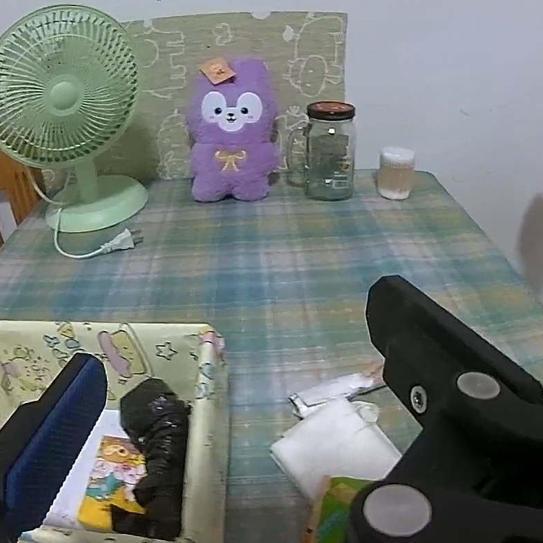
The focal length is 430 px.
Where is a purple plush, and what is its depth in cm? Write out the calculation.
Position in the image: (230, 117)
Edge pixels: (189, 130), (271, 127)
Apparent span = sqrt((271 - 189)^2 + (130 - 127)^2) = 82 px
Real span ≈ 12.6 cm
Depth = focal length * real span / apparent span = 430 * 12.6 / 82 = 66.1 cm
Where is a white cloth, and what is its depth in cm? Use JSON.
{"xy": [338, 441], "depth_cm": 27.0}
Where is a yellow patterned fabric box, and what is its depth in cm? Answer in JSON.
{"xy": [1, 363], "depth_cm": 27.9}
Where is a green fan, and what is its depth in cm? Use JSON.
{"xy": [58, 80], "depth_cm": 43.9}
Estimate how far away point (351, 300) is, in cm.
44.4
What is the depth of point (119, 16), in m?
0.589
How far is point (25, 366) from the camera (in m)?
0.280
